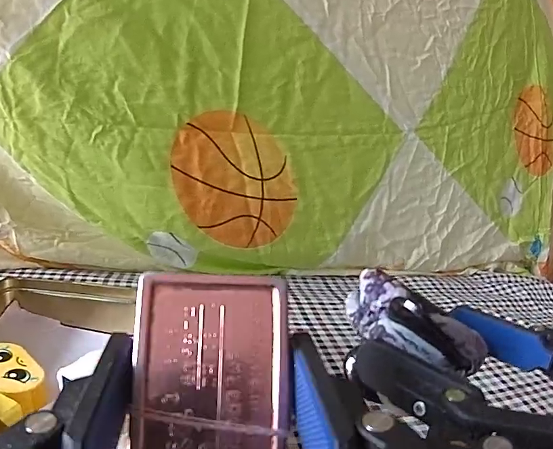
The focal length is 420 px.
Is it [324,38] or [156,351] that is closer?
[156,351]

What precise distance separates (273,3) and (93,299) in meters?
0.38

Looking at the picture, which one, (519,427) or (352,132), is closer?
(519,427)

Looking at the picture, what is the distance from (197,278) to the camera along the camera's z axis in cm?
11.1

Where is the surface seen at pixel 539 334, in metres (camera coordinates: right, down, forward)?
(0.121, 0.047, 0.155)

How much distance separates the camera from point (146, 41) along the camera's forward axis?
0.40 metres

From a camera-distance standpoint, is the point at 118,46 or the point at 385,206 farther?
the point at 385,206

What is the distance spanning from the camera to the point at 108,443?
0.251 feet

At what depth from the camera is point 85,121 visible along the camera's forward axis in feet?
1.32

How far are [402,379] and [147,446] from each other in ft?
0.29

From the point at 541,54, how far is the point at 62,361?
859mm

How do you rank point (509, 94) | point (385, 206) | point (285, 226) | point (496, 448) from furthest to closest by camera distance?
1. point (509, 94)
2. point (385, 206)
3. point (285, 226)
4. point (496, 448)

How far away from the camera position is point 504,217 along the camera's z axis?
63.9 cm

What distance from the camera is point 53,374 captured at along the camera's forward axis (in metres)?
0.26

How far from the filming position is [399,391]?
13.3cm

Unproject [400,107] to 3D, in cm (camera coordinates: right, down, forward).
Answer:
(17.0, -15.6, 52.8)

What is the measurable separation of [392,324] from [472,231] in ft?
1.78

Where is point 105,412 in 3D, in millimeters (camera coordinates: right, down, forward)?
(-36, 41, 77)

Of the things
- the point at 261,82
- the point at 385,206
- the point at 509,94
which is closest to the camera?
the point at 261,82

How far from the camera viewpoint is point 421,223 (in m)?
0.58

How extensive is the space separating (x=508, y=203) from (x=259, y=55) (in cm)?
48.4

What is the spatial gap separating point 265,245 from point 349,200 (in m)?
0.12

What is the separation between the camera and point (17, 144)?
1.287 ft
